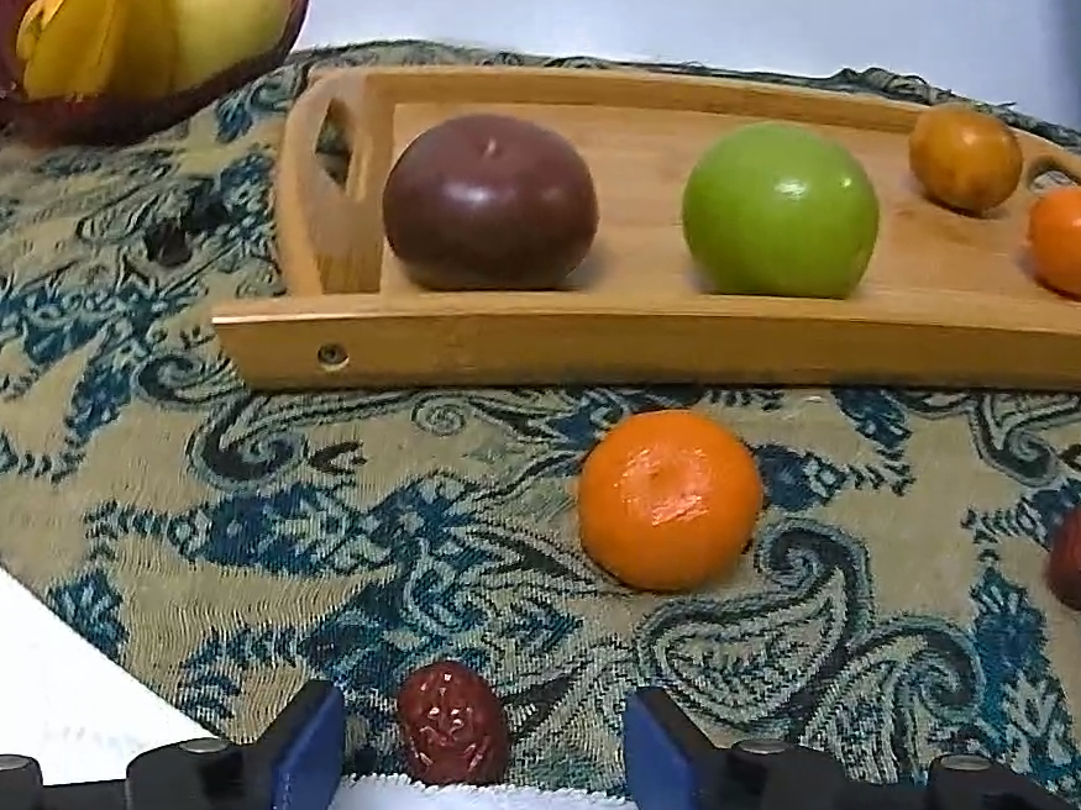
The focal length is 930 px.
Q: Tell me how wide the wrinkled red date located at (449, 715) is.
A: The width of the wrinkled red date located at (449, 715) is 19 mm.
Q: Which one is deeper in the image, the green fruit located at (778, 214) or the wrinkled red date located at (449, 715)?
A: From the camera's viewpoint, the farther of the wrinkled red date located at (449, 715) and the green fruit located at (778, 214) is the green fruit.
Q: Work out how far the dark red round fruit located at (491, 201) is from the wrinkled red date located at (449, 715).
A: The real-world distance between the dark red round fruit located at (491, 201) and the wrinkled red date located at (449, 715) is approximately 150 mm.
